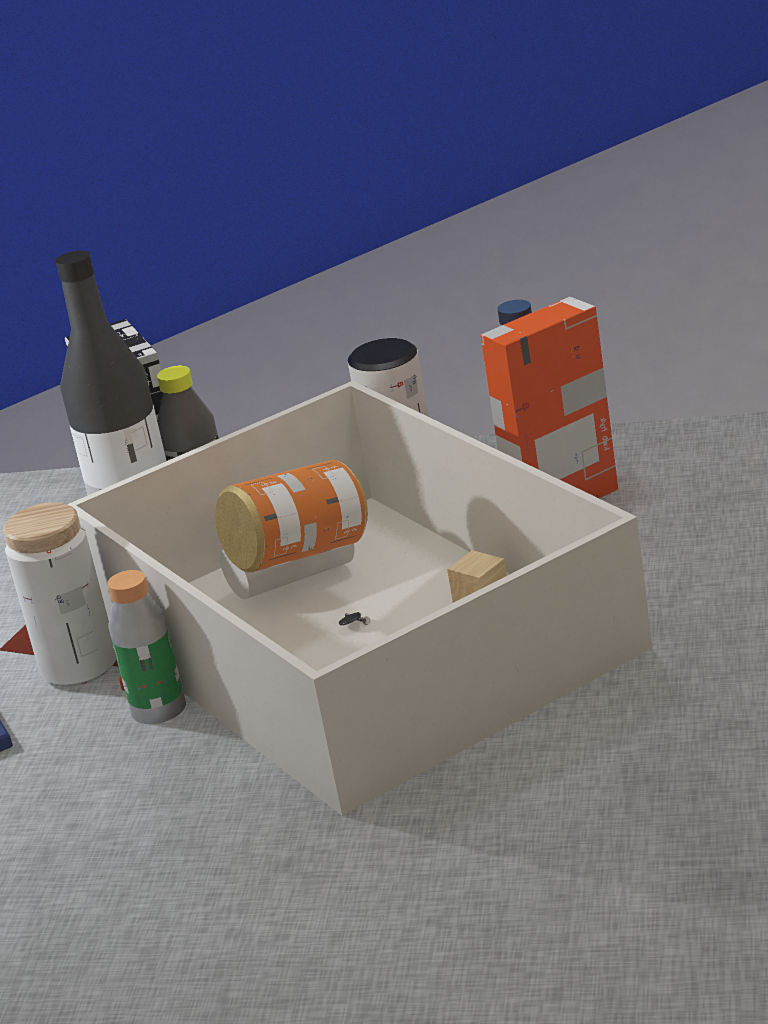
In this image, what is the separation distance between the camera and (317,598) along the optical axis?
1.83 meters

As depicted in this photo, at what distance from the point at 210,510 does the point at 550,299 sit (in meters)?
2.71

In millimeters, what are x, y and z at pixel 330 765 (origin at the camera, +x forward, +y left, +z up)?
(1531, 39, -184)

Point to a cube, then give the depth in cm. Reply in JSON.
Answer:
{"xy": [474, 573], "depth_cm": 175.5}

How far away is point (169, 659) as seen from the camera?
1.69 m

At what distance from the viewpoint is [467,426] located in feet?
13.21

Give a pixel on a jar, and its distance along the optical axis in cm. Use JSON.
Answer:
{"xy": [59, 594], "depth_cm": 172.5}

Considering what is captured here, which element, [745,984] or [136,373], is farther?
[136,373]

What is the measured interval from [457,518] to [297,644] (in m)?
0.19

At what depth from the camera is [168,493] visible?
184.9 centimetres

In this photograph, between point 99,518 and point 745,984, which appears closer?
point 745,984

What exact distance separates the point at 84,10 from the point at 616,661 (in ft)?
9.77

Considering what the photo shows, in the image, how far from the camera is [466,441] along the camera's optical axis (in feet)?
5.86

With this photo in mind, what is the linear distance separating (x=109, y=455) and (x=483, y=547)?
0.34 metres

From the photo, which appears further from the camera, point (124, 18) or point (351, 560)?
point (124, 18)

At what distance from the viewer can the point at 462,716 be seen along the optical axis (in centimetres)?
158.7

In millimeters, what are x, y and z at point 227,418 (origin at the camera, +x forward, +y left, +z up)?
(4233, 314, 187)

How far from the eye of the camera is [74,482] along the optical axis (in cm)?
212.0

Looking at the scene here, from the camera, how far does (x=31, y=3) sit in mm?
4224
